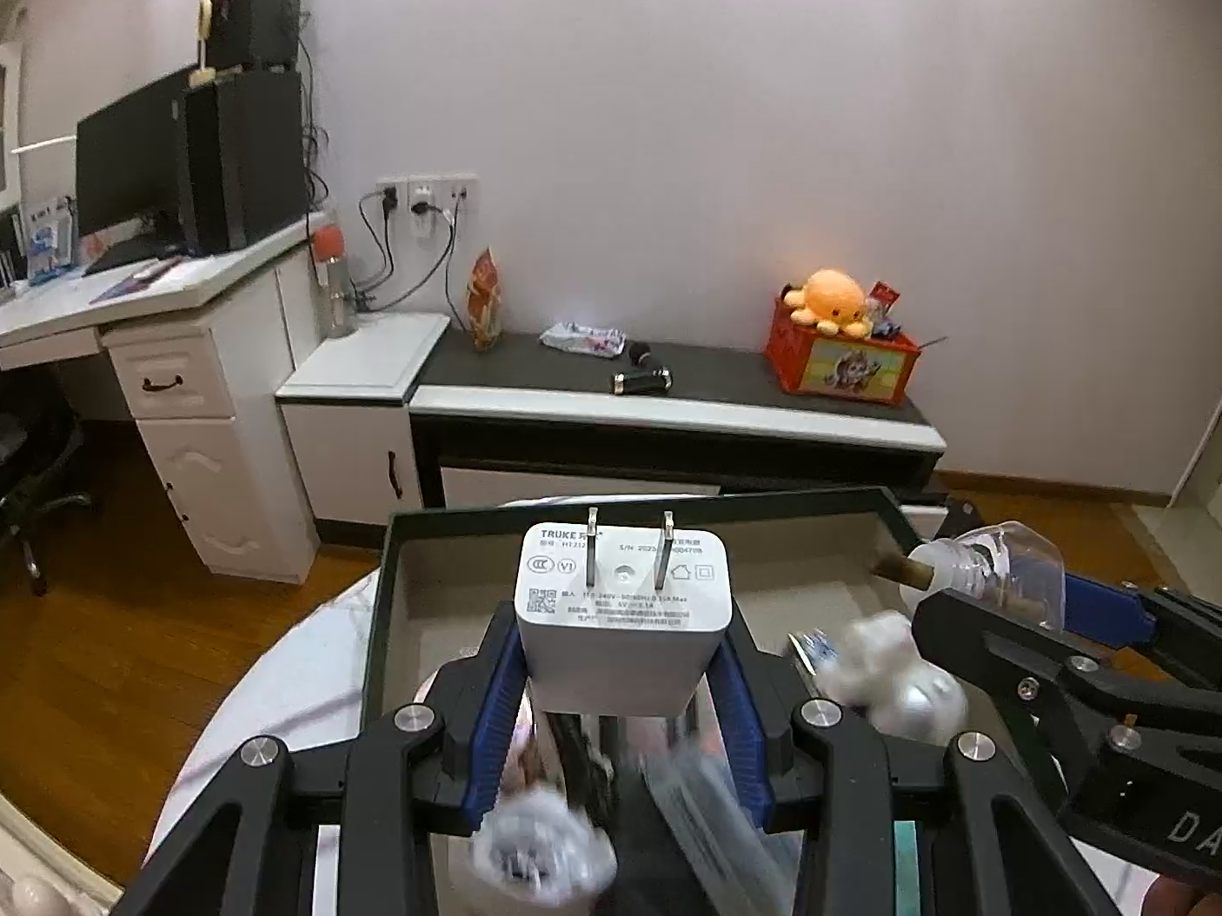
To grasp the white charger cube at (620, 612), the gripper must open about 3.8 centimetres.
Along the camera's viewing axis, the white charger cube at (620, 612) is 9.1 centimetres out.
